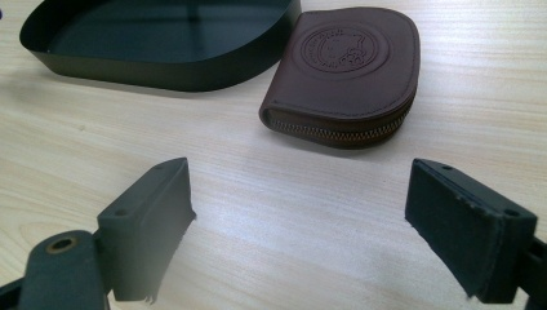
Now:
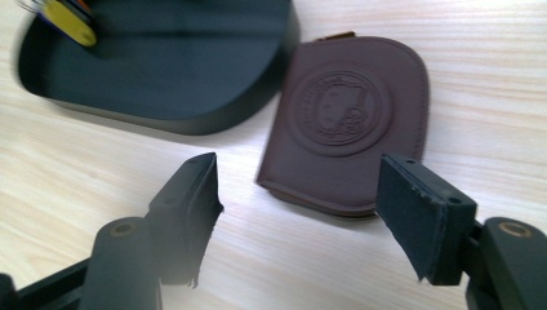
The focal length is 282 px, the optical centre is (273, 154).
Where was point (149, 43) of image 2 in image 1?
[159, 26]
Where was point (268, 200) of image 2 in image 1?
[268, 139]
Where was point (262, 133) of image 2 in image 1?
[264, 87]
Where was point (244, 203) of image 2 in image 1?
[244, 143]
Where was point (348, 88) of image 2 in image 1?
[349, 36]
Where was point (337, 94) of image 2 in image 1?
[338, 40]
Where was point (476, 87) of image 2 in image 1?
[455, 50]
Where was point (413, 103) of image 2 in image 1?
[406, 44]
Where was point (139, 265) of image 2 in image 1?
on the gripper
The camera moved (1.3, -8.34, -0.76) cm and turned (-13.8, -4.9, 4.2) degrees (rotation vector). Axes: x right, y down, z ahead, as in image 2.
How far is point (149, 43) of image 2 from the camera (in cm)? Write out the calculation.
In image 1: (159, 26)
Lens distortion: small
Corrected for the turn = (159, 26) rotated by (13.8, 4.9, -4.2) degrees = (159, -52)
Shift in y = -52 - 43 = -95 px
Pixels from centre = -52 - 154 = -206 px
Depth = (focal length * move down - pixels from centre * move ahead) / shift = (282 * (-8.34) - (-206) * (-0.76)) / (-95) = (-2351.88 - 156.56) / (-95) = -2508.44 / (-95) = 26.4 cm
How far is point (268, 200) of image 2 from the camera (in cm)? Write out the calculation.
In image 1: (268, 139)
Lens distortion: small
Corrected for the turn = (268, 139) rotated by (13.8, 4.9, -4.2) degrees = (289, 68)
Shift in y = 68 - 200 = -132 px
Pixels from centre = 68 - 154 = -86 px
Depth = (focal length * move down - pixels from centre * move ahead) / shift = (282 * (-8.34) - (-86) * (-0.76)) / (-132) = (-2351.88 - 65.36) / (-132) = -2417.24 / (-132) = 18.3 cm
